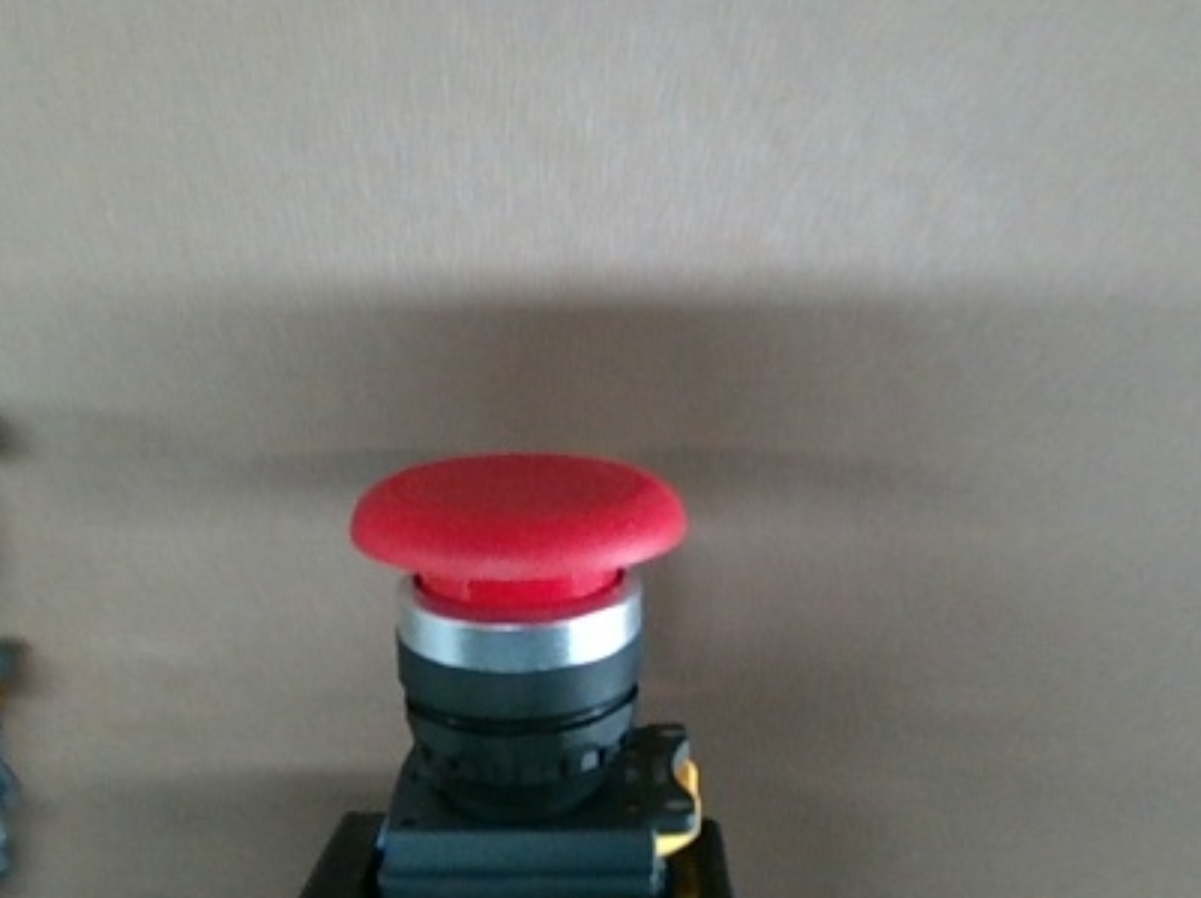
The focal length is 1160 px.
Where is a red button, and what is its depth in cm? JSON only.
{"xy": [501, 531], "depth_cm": 12.9}
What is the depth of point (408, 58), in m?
0.160
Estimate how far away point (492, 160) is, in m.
0.162
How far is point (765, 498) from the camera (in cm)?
16.8
